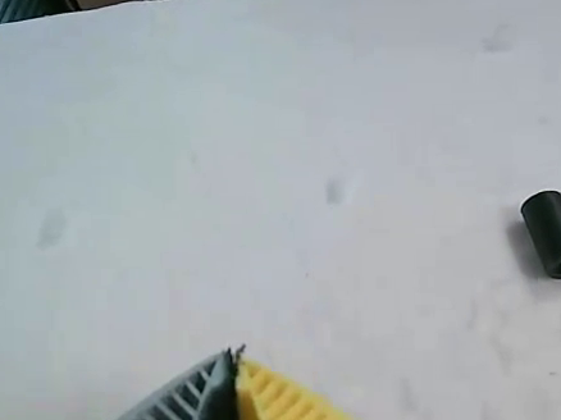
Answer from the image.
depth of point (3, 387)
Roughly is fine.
Around 24 cm.
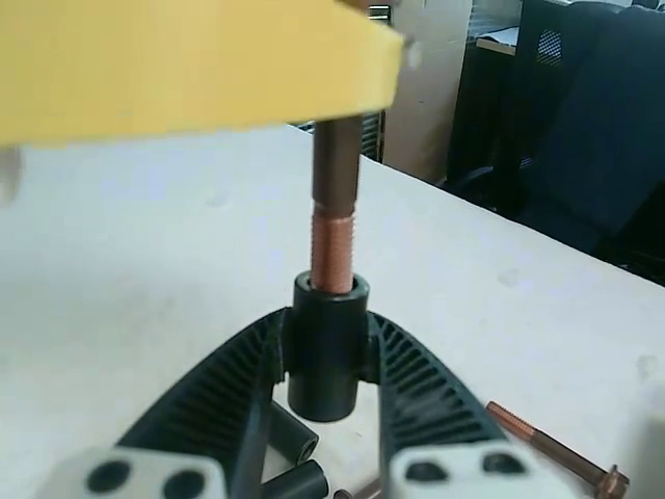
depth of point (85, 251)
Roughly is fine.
Around 35 cm.
